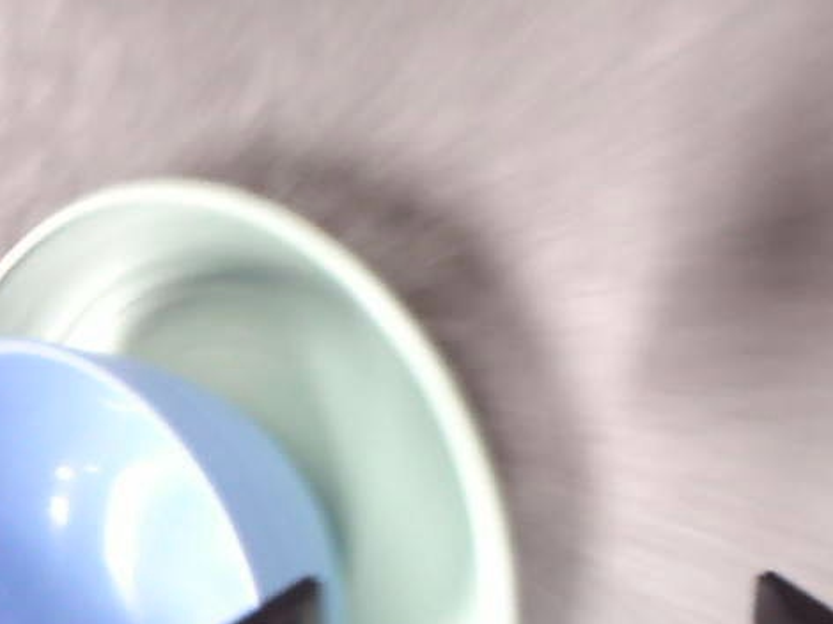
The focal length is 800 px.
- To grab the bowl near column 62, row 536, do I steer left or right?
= left
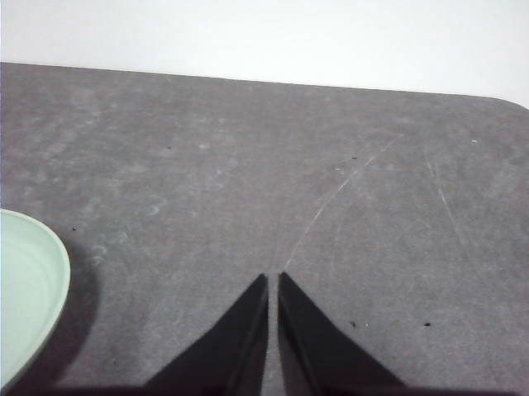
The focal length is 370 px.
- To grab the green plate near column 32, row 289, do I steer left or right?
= left
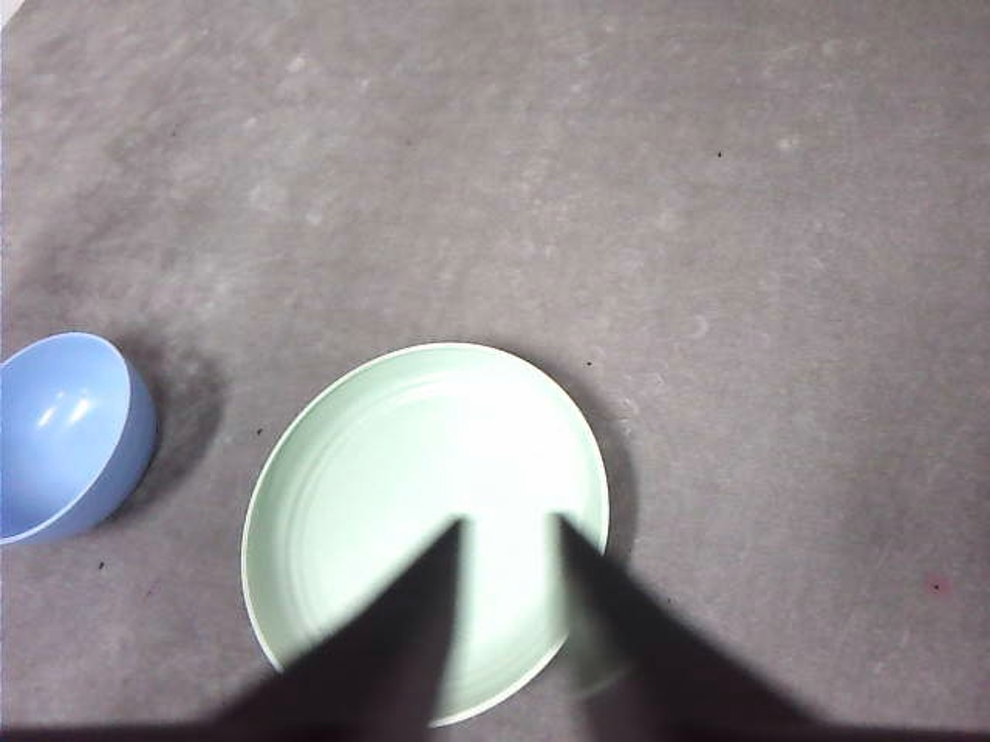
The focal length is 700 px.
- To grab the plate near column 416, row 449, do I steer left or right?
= left
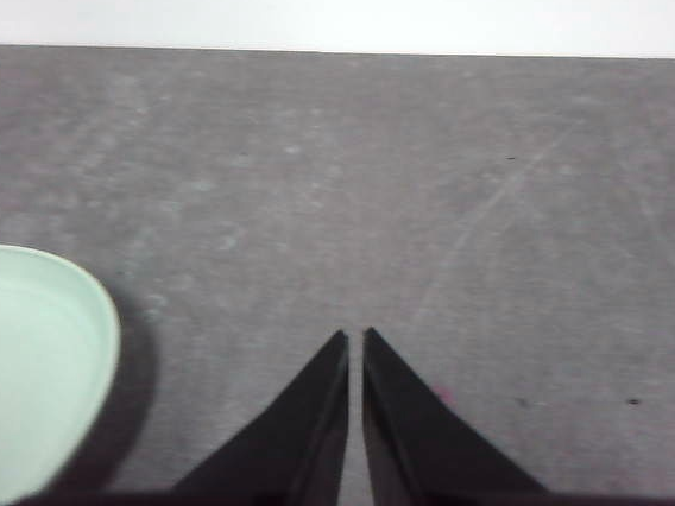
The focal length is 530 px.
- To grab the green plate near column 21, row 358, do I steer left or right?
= left
